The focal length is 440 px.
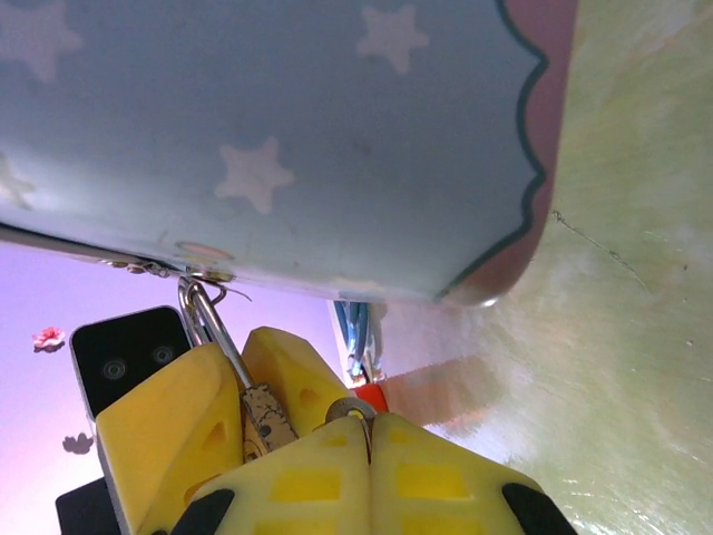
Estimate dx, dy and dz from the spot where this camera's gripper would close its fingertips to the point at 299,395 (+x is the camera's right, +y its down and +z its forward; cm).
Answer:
(-1.6, -0.7, 0.8)

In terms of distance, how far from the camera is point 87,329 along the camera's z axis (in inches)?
6.63

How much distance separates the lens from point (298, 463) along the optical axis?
7.2 centimetres

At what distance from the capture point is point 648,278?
87mm

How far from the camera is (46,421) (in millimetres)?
632

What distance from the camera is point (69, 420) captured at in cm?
63.8

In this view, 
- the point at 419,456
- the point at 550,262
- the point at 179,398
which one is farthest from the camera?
the point at 550,262

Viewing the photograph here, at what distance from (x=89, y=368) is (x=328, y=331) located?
0.558 metres

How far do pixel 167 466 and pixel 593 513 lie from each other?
0.374 feet

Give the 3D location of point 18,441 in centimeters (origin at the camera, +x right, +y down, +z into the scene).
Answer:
(-49.6, 25.2, 62.4)

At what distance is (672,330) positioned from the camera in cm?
8.4

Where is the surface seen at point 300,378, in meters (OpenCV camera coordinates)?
(-0.014, 0.026, 0.102)

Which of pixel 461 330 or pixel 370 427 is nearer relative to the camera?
pixel 370 427

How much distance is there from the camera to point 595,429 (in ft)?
0.371

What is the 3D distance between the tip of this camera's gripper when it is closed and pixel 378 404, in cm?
29.5

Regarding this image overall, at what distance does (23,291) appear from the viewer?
2.083ft

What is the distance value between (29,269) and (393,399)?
23.76 inches

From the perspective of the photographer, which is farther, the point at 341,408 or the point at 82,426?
the point at 82,426

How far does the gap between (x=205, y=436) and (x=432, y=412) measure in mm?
184

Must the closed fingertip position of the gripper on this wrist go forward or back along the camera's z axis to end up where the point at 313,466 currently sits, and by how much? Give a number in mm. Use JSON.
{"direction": "back", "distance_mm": 22}

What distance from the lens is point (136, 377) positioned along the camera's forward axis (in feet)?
0.555

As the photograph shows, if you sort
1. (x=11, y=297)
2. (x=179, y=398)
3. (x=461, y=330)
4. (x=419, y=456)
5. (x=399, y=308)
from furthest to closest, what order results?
1. (x=11, y=297)
2. (x=399, y=308)
3. (x=461, y=330)
4. (x=179, y=398)
5. (x=419, y=456)

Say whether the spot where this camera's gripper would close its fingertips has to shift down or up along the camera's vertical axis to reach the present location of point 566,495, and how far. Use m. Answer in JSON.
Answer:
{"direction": "down", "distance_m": 0.034}

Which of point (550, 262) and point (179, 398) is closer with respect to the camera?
point (179, 398)

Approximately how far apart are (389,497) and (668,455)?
0.069 metres

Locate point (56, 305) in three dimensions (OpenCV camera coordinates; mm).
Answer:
(-454, 56, 642)
